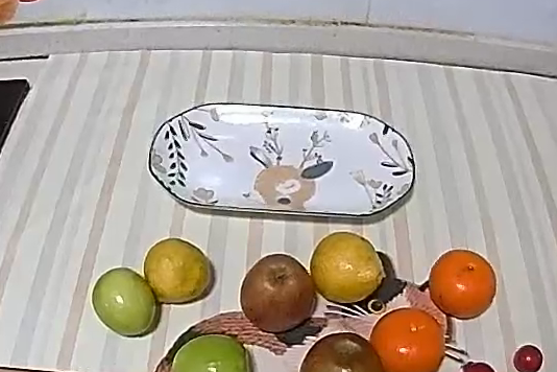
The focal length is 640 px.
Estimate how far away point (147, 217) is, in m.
0.649
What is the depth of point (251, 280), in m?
0.536
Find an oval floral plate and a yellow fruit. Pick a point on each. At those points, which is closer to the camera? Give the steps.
Oval floral plate: pixel (219, 156), depth: about 68.7 cm
Yellow fruit: pixel (346, 269), depth: about 54.5 cm
Compare the depths: 54.5 < 68.7
Closer to the camera: yellow fruit
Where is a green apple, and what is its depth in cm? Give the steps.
Position in the image: (213, 368)
Edge pixels: (172, 369), (251, 369)
Span in the image = 251 - 172 = 79 px
Physical span: about 6.3 cm
Depth = focal length * physical span / span in the image = 640 * 6.3 / 79 = 51.0 cm
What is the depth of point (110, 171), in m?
0.690
